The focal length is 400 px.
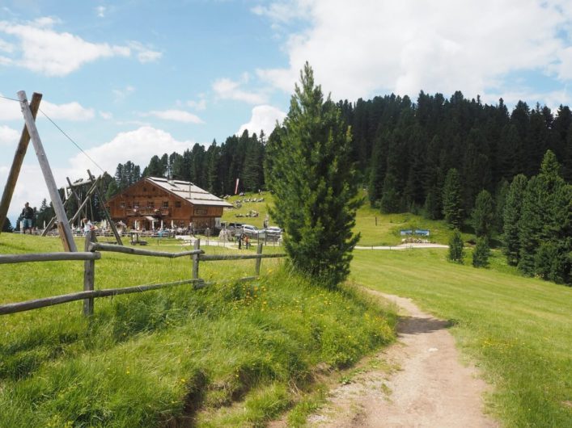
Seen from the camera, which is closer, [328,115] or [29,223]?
[328,115]

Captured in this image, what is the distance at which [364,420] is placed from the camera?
21.5 feet

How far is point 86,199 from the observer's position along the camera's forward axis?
27172 millimetres

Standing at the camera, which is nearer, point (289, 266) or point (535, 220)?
point (289, 266)

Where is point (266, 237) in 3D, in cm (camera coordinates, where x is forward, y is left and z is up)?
(3900, 188, -223)

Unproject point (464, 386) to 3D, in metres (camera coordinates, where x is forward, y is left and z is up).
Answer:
(8.38, -3.72, -3.60)

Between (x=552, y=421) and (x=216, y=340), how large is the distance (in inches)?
232

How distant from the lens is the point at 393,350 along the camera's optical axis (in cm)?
1072

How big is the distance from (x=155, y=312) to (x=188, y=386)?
7.08 feet

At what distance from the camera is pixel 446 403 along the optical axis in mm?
7488

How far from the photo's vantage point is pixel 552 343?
13.3 meters

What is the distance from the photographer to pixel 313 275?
1324 cm

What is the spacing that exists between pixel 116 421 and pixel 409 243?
216ft

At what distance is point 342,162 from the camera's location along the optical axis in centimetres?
1355

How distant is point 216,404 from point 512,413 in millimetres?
5082

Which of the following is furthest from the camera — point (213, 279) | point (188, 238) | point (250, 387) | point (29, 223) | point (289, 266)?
point (188, 238)

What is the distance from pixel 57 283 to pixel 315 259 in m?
7.40

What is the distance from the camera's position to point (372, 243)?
65438 mm

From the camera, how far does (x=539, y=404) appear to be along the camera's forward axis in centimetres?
739

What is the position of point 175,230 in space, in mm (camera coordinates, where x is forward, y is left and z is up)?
(54906, 15124, -2263)

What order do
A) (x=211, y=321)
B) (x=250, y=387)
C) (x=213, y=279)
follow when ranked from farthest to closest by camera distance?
(x=213, y=279) > (x=211, y=321) > (x=250, y=387)

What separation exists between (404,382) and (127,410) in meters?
5.80

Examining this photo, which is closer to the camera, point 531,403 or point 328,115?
point 531,403
